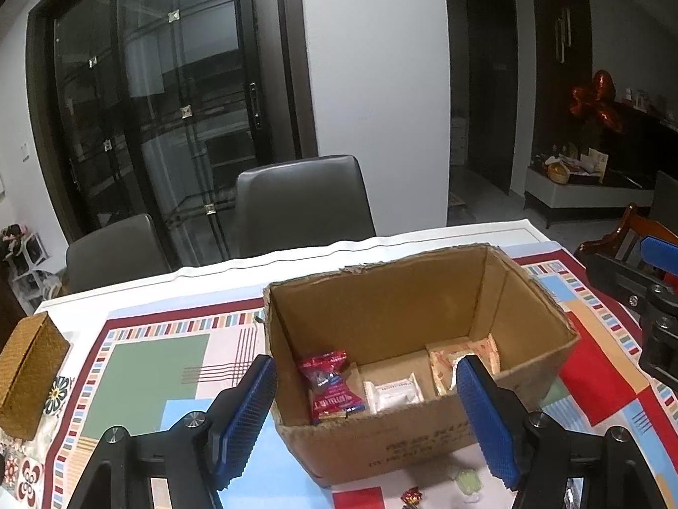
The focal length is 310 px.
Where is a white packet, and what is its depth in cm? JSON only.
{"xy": [404, 391], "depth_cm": 30.0}
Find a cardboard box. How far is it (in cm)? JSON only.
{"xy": [382, 313], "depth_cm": 31.4}
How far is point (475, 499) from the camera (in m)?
0.221
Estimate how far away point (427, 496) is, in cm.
23.1
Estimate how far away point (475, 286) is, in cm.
32.6
